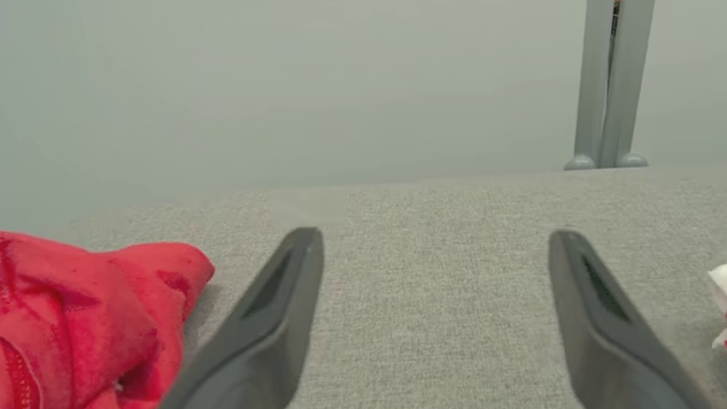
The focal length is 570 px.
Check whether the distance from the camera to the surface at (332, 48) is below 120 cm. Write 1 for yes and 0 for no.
1
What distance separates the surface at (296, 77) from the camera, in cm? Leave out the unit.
69.6
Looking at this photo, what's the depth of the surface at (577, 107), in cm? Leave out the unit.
68.0
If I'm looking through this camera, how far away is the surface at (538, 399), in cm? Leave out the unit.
22.8
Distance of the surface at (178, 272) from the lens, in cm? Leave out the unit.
28.5
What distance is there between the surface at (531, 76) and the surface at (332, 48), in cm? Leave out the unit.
24.1
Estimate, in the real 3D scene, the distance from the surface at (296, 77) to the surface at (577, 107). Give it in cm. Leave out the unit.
34.9
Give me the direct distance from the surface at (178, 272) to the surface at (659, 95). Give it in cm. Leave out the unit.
61.6
